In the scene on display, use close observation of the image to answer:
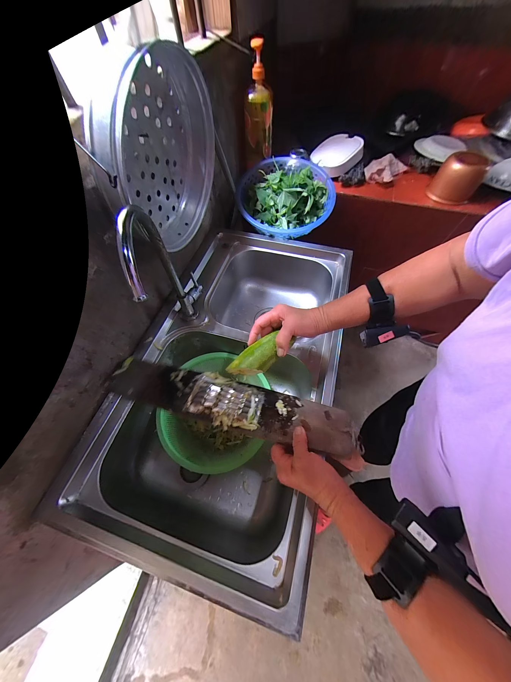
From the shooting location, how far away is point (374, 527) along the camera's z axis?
0.880 ft

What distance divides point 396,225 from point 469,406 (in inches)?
35.45

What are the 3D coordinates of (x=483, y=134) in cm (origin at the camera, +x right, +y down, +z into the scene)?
(90.6, -82.0, 87.5)

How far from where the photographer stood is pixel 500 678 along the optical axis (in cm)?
17.3

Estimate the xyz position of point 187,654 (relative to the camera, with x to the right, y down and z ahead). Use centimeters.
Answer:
(-24.6, 112.6, 79.0)

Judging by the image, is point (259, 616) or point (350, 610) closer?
point (259, 616)

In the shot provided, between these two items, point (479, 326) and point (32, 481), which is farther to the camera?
point (32, 481)

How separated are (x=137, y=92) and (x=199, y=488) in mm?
757

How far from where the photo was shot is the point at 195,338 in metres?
0.582

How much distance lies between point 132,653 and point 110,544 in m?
0.962

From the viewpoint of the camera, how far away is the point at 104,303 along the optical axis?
404mm

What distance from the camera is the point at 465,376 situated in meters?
0.213

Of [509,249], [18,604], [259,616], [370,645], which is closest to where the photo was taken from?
[509,249]

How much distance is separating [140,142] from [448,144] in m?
1.120

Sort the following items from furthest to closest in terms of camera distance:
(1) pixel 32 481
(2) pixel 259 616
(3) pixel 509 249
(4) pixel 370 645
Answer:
(4) pixel 370 645, (1) pixel 32 481, (2) pixel 259 616, (3) pixel 509 249

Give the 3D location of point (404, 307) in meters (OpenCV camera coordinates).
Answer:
(0.239, -0.054, 0.353)

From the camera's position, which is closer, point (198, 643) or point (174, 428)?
point (174, 428)

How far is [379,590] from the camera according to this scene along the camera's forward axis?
0.239m

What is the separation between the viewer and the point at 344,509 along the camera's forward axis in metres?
0.287

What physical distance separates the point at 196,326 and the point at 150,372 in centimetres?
16.4

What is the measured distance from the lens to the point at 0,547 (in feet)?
1.116

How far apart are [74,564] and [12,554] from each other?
0.713 feet

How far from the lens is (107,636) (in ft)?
2.489
